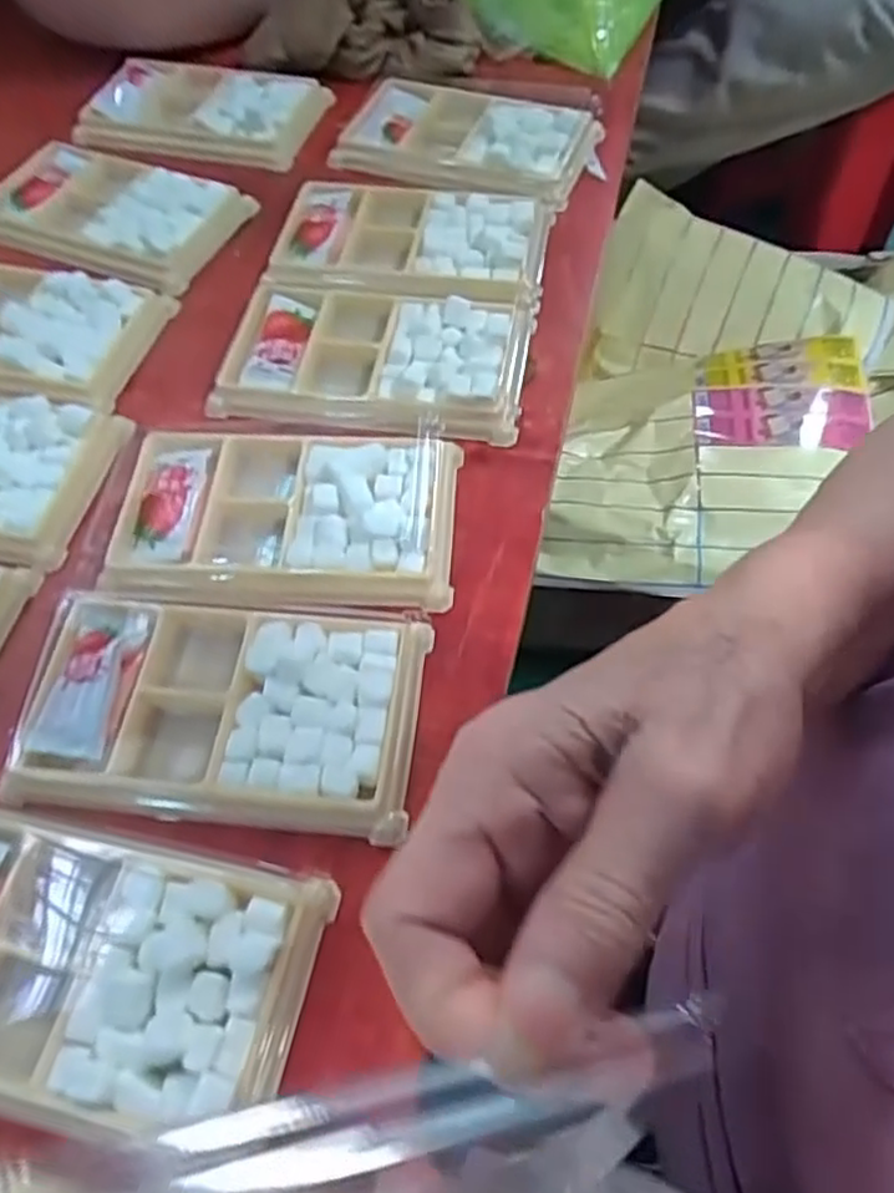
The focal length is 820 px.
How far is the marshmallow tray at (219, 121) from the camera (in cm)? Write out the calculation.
Edges: (89, 99), (315, 128)
Physical size: about 13.4 cm
Size in pixels = sqrt((315 - 89)^2 + (128 - 99)^2) = 228 px
Distance = focal length * physical size / size in pixels = 820 * 13.4 / 228 = 48.2 cm
